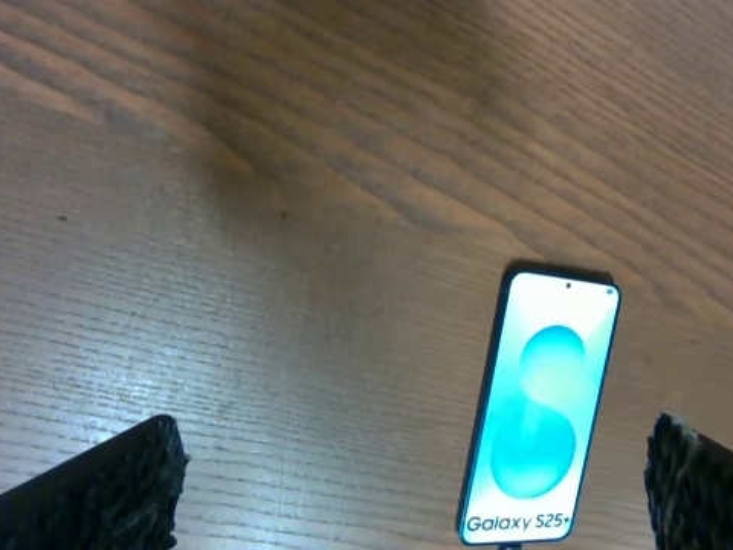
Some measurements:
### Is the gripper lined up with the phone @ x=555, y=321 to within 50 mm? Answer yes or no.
No

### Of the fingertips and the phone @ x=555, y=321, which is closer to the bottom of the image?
The fingertips

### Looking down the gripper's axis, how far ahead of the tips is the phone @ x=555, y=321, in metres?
0.163 m

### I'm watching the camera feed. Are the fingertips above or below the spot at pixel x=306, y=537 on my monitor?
Above

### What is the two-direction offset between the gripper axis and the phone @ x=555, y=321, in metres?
Right by 0.071 m, down by 0.070 m

